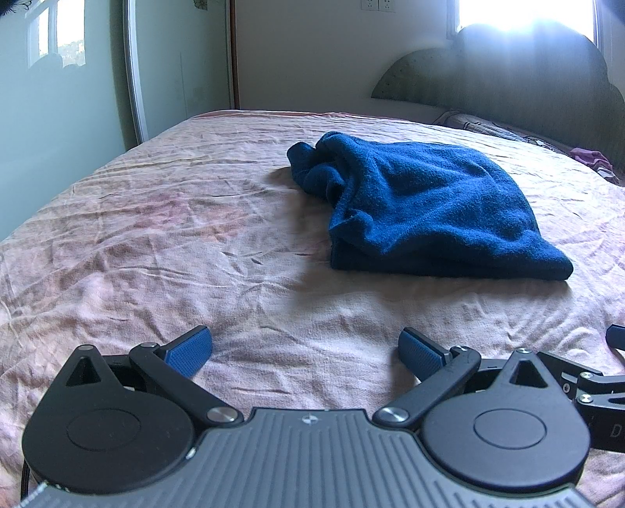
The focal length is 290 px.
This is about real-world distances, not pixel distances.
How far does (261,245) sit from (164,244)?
0.079 m

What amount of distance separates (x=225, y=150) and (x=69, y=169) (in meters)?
0.543

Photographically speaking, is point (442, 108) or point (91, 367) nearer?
point (91, 367)

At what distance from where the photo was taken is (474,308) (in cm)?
16.1

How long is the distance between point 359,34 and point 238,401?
5.158 feet

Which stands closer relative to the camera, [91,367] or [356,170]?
[91,367]

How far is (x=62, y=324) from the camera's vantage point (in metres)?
0.133

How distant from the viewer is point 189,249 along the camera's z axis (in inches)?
8.13

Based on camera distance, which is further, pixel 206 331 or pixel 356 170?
pixel 356 170

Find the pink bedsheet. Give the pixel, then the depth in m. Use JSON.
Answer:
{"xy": [176, 235], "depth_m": 0.221}

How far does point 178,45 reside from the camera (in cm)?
83.8

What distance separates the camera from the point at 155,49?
0.729 metres

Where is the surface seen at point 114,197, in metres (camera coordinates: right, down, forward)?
(-0.230, -0.076, 0.284)

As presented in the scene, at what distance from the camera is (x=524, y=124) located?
1155 millimetres

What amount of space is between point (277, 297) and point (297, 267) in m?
0.031

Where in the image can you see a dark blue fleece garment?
[426,211]

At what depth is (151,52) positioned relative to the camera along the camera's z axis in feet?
2.349

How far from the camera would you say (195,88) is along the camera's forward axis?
104.8 centimetres

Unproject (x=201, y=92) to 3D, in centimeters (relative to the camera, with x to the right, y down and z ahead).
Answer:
(-48.7, -77.1, 109.9)
